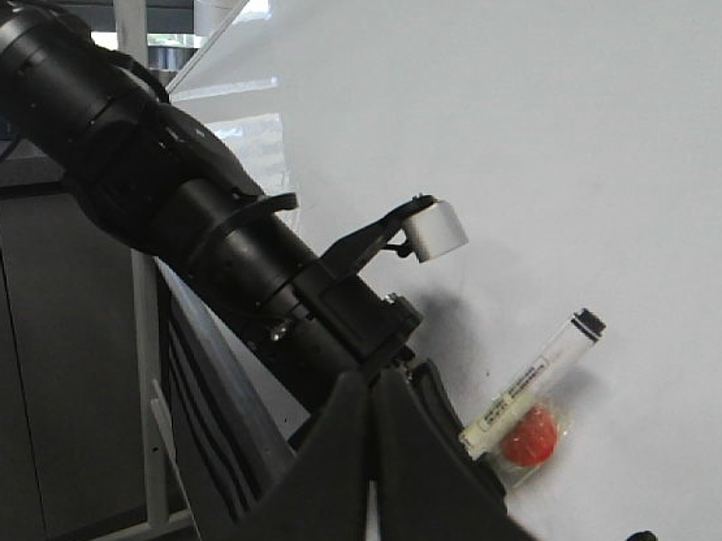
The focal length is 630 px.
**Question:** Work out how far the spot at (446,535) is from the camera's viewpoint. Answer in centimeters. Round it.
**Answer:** 7

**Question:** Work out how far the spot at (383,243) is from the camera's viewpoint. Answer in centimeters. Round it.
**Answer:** 30

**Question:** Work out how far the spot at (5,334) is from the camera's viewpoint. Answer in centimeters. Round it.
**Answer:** 97

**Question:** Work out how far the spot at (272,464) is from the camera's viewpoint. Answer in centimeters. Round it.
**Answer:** 41

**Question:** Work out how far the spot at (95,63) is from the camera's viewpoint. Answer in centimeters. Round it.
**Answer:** 30

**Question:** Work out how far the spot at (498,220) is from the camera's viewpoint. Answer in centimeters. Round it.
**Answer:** 39

